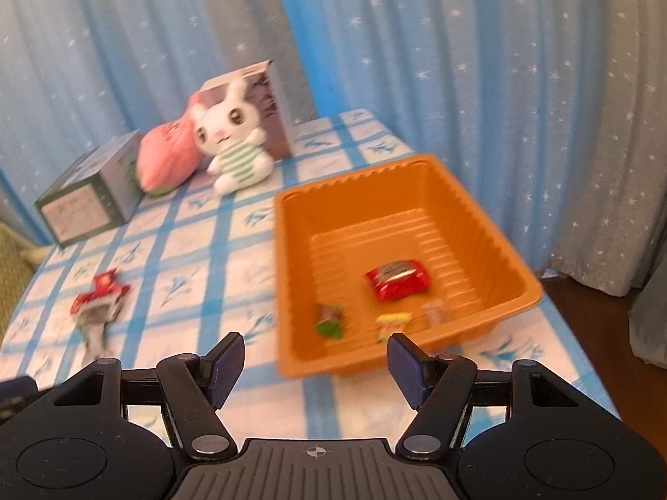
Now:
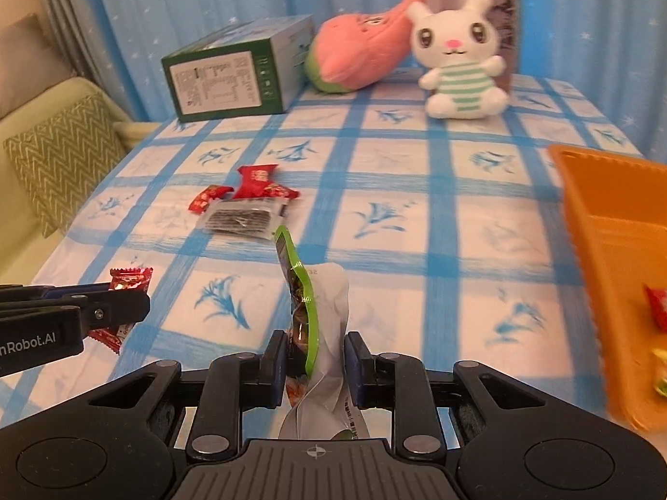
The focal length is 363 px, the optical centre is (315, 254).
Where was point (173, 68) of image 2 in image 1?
[44, 209]
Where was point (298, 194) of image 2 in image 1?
[129, 286]
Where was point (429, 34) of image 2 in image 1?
[203, 132]
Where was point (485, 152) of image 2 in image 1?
[256, 210]
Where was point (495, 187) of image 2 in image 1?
[257, 237]
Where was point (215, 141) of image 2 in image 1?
[83, 259]
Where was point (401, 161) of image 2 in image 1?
[195, 240]
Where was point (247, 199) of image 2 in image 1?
[99, 298]
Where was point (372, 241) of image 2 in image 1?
[171, 304]
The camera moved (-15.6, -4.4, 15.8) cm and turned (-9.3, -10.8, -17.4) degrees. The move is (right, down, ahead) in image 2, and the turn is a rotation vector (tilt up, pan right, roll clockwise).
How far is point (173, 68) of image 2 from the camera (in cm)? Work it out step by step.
In image 1: (44, 209)
Lens distortion: too large to triangulate
Depth by eye ≈ 51.9 cm
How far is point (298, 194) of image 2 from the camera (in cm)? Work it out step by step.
In image 1: (129, 286)
Lens distortion: too large to triangulate
Depth by eye ≈ 37.6 cm
